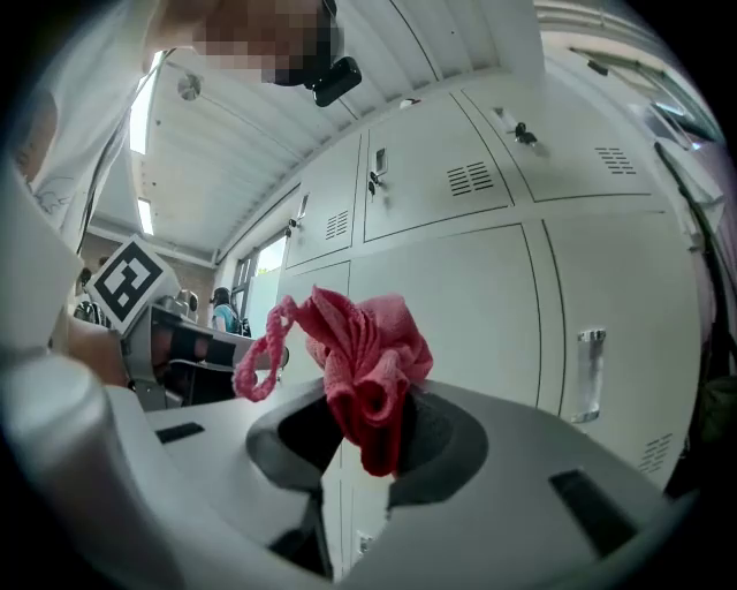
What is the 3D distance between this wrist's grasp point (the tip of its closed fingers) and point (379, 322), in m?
0.037

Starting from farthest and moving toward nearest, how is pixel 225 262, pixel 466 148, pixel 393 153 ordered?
pixel 225 262 > pixel 393 153 > pixel 466 148

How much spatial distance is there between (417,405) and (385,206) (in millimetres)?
332

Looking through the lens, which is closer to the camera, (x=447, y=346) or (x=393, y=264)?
(x=447, y=346)

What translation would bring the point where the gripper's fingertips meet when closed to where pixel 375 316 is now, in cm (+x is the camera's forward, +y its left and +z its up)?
(0.8, -1.2, 3.8)

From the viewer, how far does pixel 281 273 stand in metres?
0.496

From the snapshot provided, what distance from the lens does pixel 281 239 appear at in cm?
222.6

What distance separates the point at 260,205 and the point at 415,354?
2.523 m

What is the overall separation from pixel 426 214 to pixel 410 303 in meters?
0.150

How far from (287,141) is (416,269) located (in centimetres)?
186.5

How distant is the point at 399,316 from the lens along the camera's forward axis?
11.4cm

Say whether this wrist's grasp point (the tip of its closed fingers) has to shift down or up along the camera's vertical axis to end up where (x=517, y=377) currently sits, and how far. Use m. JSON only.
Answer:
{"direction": "down", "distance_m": 0.046}

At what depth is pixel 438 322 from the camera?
0.737ft

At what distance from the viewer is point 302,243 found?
463mm

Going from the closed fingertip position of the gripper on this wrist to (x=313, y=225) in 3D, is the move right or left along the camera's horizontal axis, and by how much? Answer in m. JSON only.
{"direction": "left", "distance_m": 0.142}

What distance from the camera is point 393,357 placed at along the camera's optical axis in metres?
0.099

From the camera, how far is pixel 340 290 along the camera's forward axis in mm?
338

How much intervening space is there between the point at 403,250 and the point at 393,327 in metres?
0.195

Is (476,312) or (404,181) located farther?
(404,181)

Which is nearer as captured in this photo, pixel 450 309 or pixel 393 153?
pixel 450 309

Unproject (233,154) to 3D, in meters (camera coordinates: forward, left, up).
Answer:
(1.224, 1.374, 1.408)

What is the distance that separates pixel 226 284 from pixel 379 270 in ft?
12.364

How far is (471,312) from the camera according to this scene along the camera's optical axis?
202mm

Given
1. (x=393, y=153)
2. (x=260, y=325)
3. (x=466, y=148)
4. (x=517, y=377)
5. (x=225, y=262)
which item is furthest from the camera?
(x=225, y=262)

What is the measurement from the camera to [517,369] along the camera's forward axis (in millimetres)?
157

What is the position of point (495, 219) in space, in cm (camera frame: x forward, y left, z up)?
(20.2, -18.0, 10.3)

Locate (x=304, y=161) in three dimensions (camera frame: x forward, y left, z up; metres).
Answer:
(1.420, 0.623, 1.289)
